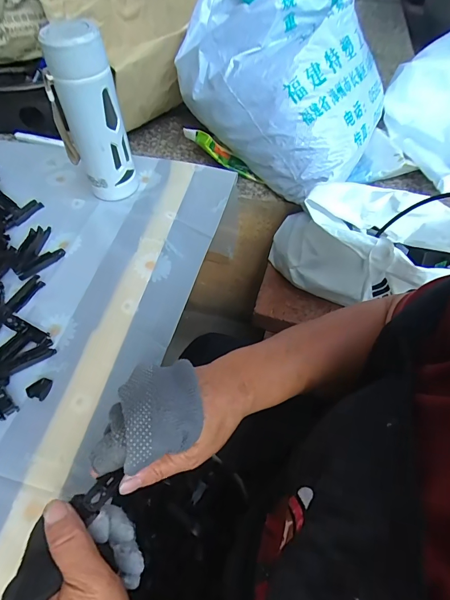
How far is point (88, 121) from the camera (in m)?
0.450
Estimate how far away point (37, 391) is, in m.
0.378
